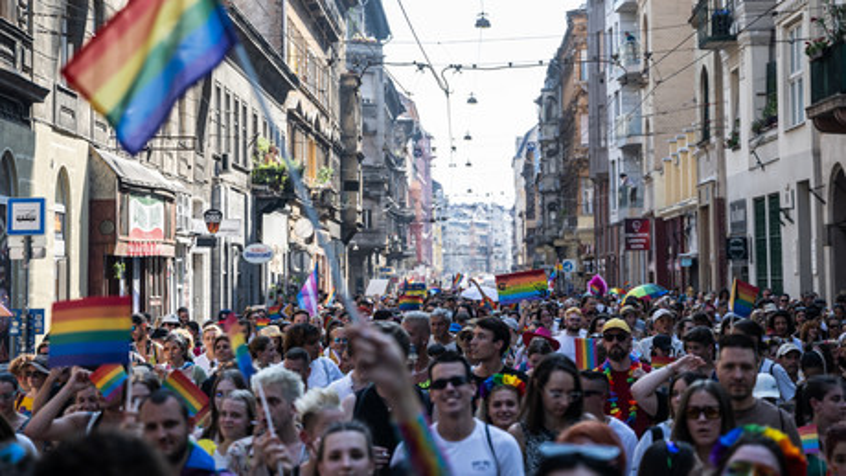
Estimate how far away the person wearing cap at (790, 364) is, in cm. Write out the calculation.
Opposite edges: (779, 347), (802, 378)
Real size ≈ 32.7 cm
Size in the image = √((802 − 779)² + (378 − 347)²) = 39 px
Focal length ≈ 1440 px
Depth = focal length × real size / size in the image = 1440 × 32.7 / 39 = 1207.4 cm
